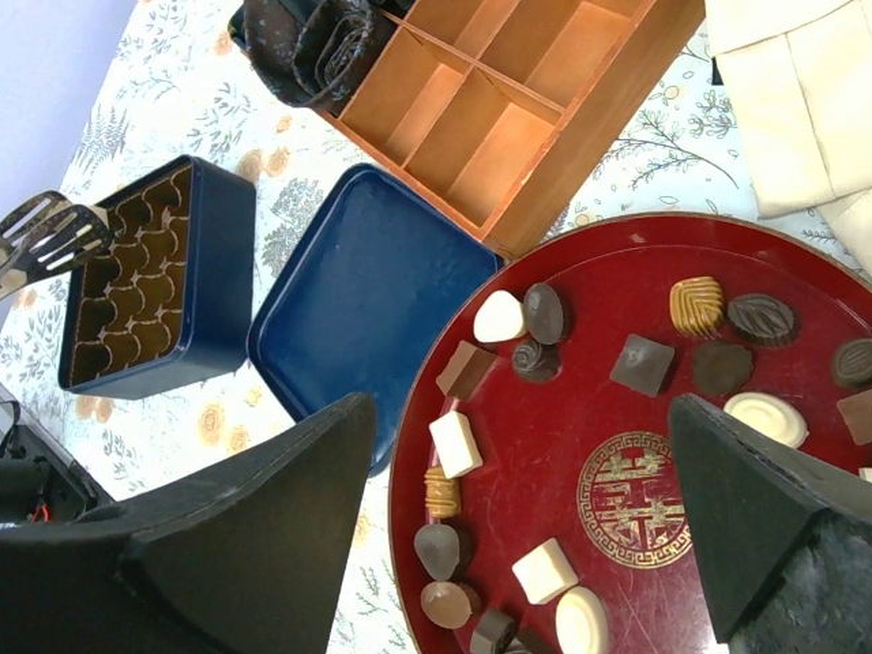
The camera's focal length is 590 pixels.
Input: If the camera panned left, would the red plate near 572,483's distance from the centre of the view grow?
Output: Yes.
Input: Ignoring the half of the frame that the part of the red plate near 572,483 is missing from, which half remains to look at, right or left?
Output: Right.
